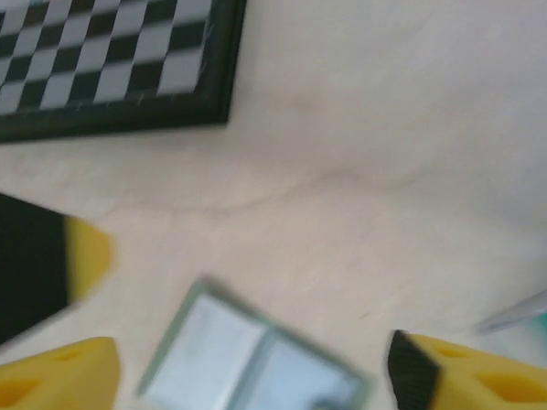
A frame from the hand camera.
The range from the camera to the card holder at (254, 373) is 270 mm.
